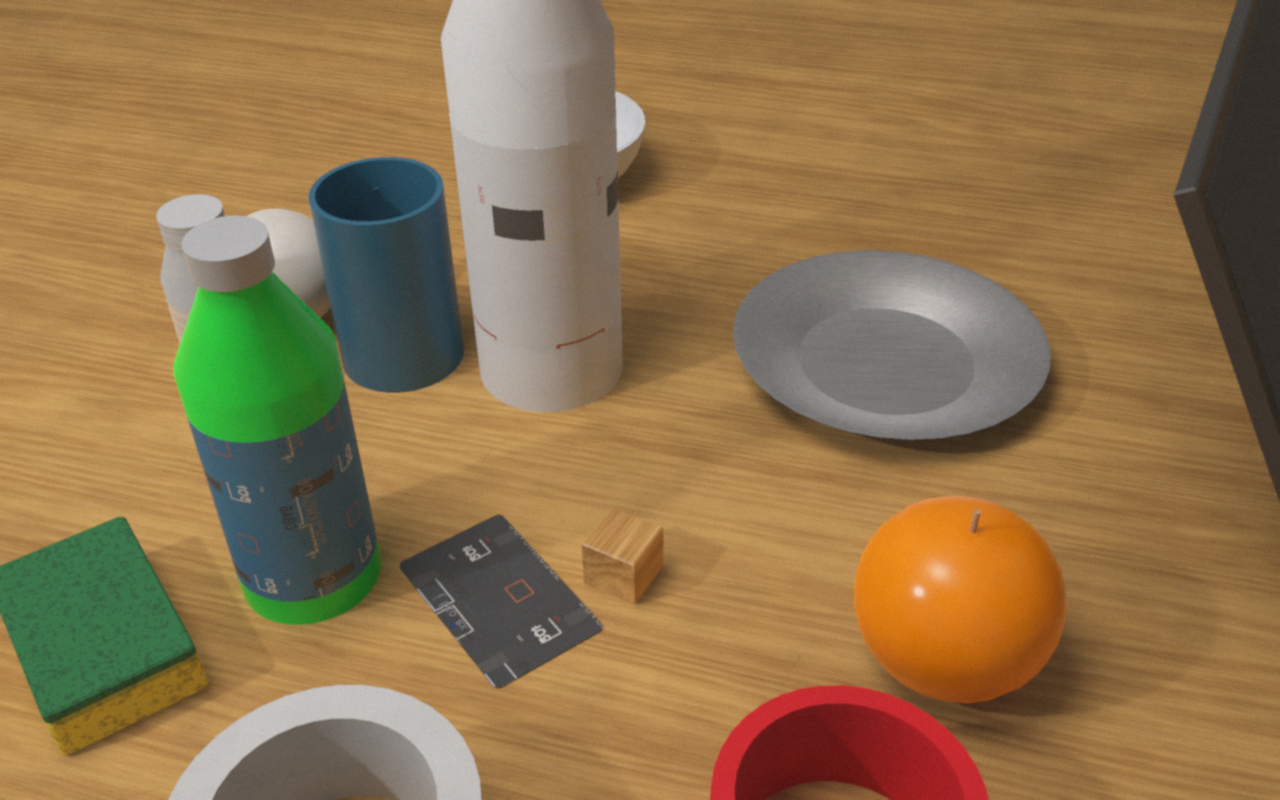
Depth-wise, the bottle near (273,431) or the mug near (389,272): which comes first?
The bottle

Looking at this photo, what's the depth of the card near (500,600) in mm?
545 mm

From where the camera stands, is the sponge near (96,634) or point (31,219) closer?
The sponge near (96,634)

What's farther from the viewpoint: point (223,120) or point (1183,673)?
Point (223,120)

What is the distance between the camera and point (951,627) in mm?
458 mm

